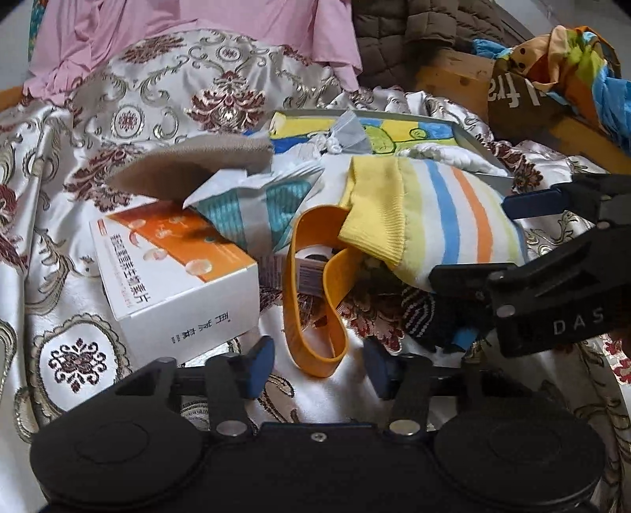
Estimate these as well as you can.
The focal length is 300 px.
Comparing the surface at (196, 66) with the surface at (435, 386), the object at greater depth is the surface at (196, 66).
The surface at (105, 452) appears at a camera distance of 1.6 inches.
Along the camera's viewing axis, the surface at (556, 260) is 3.4 inches out.
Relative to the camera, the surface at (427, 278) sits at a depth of 6.0 inches.
